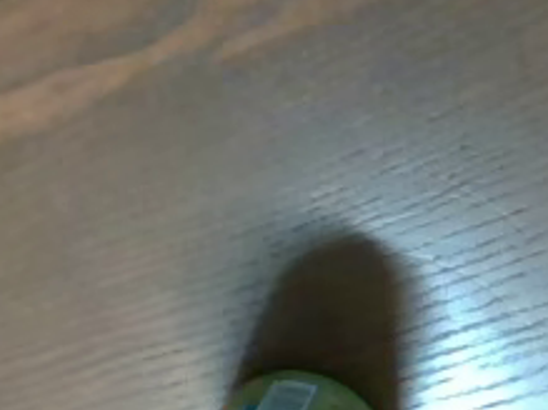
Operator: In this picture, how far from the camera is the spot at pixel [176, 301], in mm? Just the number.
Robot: 302
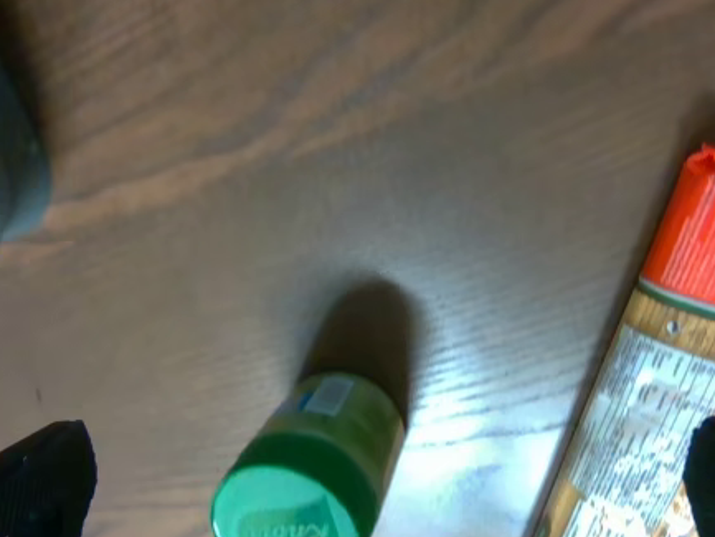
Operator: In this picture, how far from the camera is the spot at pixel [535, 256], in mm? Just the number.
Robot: 237
